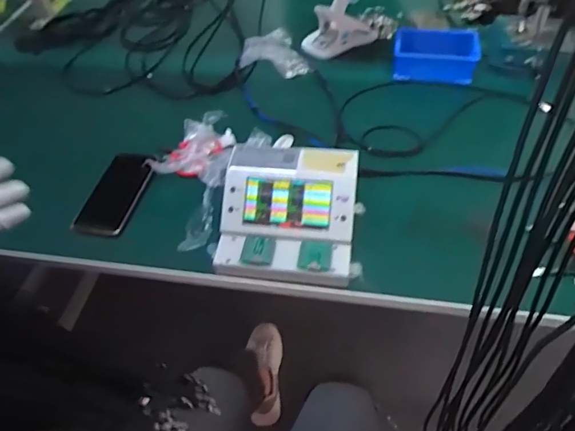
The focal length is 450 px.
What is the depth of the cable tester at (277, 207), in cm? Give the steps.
Edges: (220, 215), (354, 215)
True size ≈ 17.6 cm
Size in pixels = 354 − 220 = 134 px
Distance from the camera = focal length × true size ÷ size in pixels = 450 × 17.6 ÷ 134 = 59.1 cm
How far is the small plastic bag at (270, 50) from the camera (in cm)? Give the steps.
Edges: (238, 66), (310, 66)
True size ≈ 14.1 cm
Size in pixels = 310 − 238 = 72 px
Distance from the camera = focal length × true size ÷ size in pixels = 450 × 14.1 ÷ 72 = 88.1 cm
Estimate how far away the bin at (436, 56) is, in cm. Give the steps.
Edges: (393, 54), (481, 56)
True size ≈ 16.7 cm
Size in pixels = √((481 − 393)² + (56 − 54)²) = 88 px
Distance from the camera = focal length × true size ÷ size in pixels = 450 × 16.7 ÷ 88 = 85.4 cm
